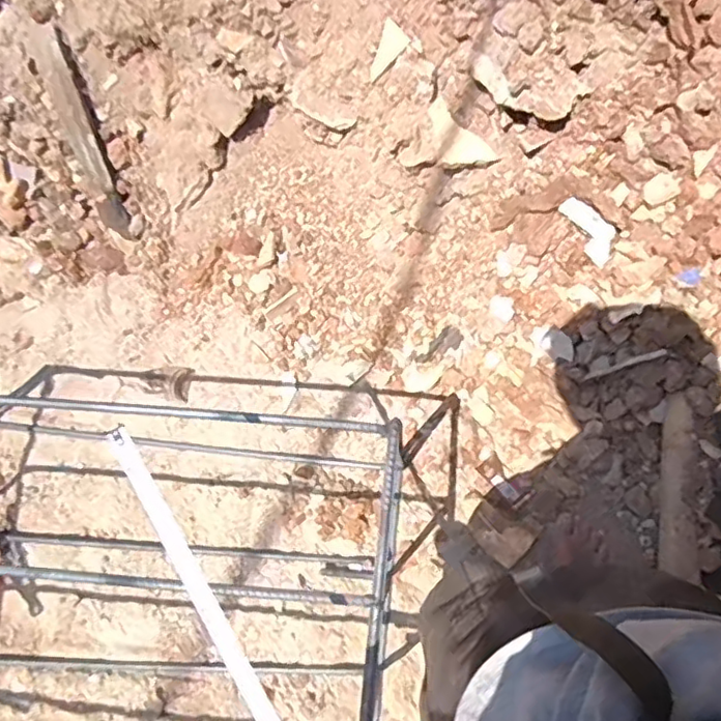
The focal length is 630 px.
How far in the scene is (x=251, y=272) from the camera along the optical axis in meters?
1.261

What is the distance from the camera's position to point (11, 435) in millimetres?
1228

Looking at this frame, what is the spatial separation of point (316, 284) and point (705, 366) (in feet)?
2.327

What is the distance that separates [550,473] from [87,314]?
3.166 feet

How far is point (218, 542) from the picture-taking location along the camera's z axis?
3.883ft

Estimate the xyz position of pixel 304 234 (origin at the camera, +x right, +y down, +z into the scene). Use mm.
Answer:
(-108, -240, 1210)

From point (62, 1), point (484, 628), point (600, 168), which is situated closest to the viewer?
point (484, 628)

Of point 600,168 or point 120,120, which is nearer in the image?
point 600,168

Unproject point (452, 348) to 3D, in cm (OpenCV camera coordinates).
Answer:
(17.1, -2.2, 118.4)

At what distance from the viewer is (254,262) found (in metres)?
1.253

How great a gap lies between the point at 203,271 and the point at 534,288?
2.119 feet

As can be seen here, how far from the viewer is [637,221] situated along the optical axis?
102.7 centimetres

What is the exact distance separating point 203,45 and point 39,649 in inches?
43.50

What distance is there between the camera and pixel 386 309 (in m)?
1.228

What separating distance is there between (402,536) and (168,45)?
0.969 metres

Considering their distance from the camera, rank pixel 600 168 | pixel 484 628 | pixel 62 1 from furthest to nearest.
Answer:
pixel 62 1 > pixel 600 168 > pixel 484 628

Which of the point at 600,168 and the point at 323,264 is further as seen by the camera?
the point at 323,264

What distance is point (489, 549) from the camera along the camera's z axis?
1131 mm

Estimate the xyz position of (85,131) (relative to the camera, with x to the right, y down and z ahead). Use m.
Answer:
(-0.526, -0.439, 1.211)

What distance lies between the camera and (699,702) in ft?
1.098

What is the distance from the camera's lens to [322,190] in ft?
3.885

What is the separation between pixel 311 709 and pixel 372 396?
1.856 ft

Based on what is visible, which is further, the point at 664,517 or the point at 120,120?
the point at 120,120
